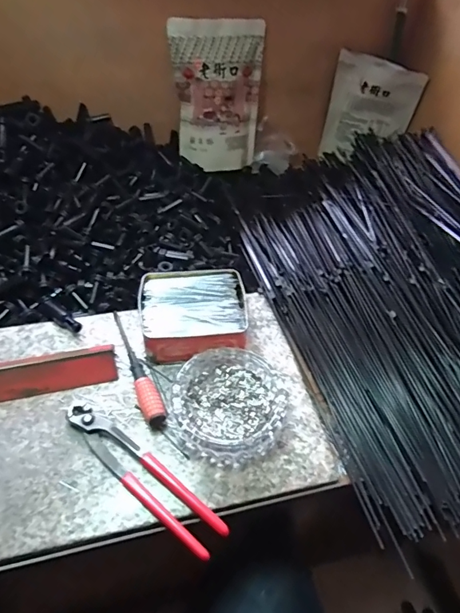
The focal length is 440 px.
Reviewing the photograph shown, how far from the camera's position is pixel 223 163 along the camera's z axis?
2.440 ft

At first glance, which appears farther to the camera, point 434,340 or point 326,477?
point 434,340

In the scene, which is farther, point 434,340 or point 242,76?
point 242,76

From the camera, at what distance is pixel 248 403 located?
1.583 ft

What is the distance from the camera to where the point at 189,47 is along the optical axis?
0.672 metres

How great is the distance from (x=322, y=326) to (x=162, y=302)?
20.5cm

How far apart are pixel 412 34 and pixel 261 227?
1.430ft

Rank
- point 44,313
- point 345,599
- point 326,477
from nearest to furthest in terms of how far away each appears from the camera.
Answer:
point 326,477, point 44,313, point 345,599

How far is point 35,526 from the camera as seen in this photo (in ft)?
1.323

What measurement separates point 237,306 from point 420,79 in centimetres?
49.9

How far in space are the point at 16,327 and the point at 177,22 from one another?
483mm

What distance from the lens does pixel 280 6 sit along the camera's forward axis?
0.710 m

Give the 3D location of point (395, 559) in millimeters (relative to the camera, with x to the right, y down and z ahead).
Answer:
(396, 606, 1034)

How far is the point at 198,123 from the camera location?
2.369 feet

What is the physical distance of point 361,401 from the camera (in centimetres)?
50.6

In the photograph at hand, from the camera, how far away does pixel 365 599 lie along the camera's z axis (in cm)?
103.0

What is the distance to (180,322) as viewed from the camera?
52.4 centimetres

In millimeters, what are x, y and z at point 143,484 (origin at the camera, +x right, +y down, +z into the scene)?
(-84, 175, 432)

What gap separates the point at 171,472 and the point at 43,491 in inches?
4.81

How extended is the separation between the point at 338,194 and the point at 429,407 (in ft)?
1.169

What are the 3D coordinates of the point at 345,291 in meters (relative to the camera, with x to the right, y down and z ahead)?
(0.154, -0.020, 0.585)

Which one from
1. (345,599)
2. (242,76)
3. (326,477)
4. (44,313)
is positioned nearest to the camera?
(326,477)

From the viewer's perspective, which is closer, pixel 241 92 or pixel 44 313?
pixel 44 313
